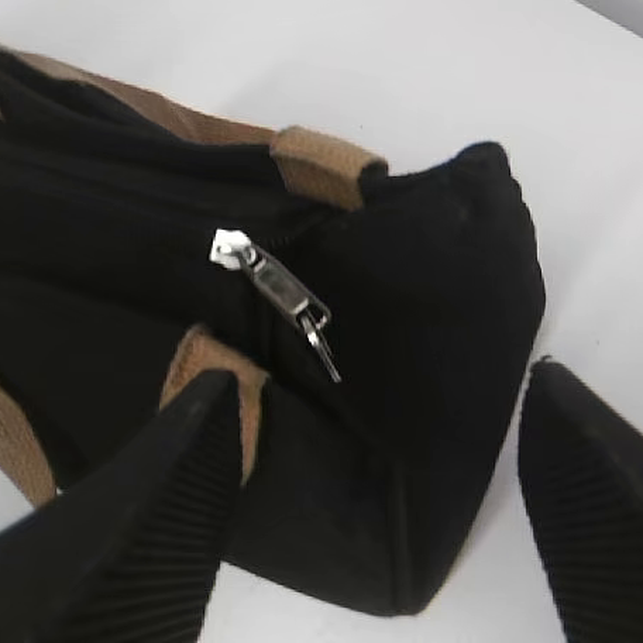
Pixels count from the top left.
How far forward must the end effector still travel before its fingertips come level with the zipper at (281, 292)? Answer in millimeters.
54
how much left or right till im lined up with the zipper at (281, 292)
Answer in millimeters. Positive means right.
-24
